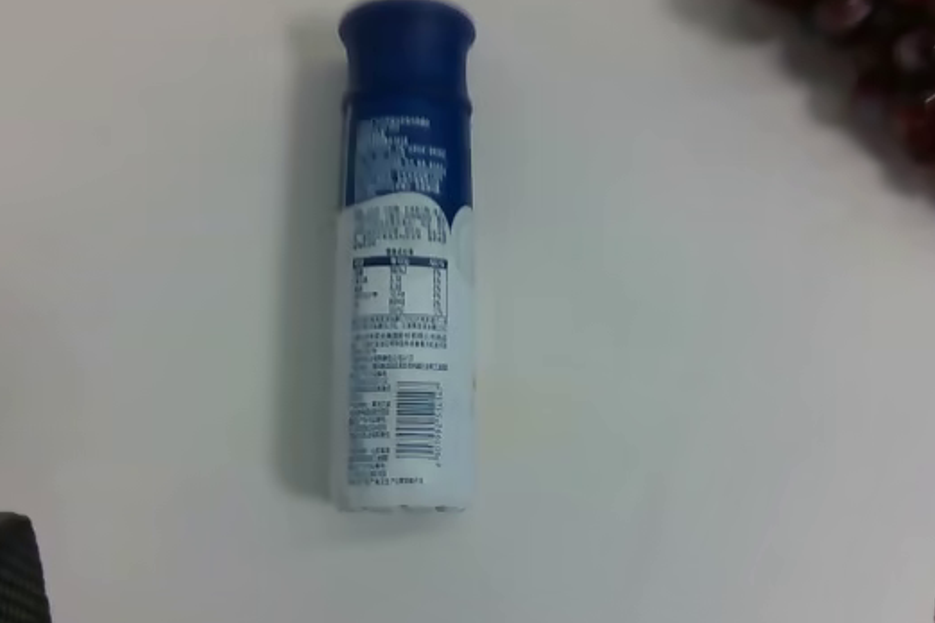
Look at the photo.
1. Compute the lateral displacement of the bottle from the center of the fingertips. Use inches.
0.8 inches left
